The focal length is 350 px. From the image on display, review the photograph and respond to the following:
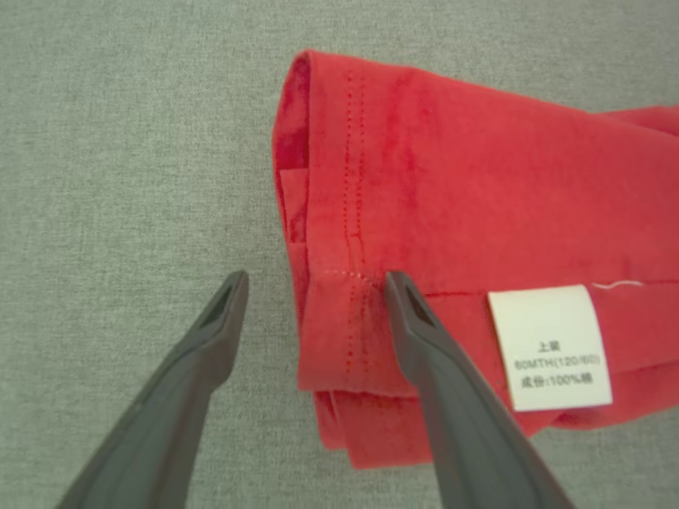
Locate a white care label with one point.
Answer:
(552, 346)

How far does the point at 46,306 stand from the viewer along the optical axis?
0.365 ft

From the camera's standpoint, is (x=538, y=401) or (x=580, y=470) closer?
(x=538, y=401)

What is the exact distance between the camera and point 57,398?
0.11m

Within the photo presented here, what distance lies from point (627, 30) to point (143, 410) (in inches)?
8.70

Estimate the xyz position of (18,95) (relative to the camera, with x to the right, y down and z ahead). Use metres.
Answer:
(-0.135, -0.067, 0.129)

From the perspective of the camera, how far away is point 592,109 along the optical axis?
5.42 inches

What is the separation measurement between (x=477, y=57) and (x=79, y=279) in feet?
0.57

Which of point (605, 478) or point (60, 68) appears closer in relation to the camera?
point (605, 478)

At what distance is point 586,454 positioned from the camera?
0.367ft

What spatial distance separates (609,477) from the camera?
11.2 centimetres

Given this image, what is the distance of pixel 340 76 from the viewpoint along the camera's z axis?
104 mm

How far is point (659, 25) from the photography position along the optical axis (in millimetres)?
150

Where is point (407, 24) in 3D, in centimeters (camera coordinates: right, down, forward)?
(2.8, -9.7, 14.3)

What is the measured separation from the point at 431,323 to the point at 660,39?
174 millimetres

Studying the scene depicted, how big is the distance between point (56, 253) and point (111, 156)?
0.134 feet

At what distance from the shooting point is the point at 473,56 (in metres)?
0.14

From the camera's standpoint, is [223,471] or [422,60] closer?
[223,471]
